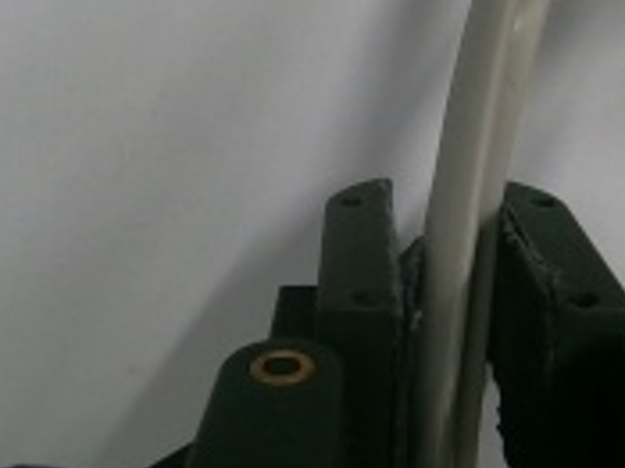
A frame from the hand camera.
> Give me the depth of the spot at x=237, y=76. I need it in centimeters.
13.6cm.
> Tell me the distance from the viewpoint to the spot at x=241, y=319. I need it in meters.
0.122m.
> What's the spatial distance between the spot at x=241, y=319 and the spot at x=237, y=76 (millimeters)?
43mm.
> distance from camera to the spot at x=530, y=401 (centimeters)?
7.9cm.
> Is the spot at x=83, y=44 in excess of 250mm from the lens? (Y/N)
N.
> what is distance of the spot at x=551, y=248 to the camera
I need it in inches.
3.3in.
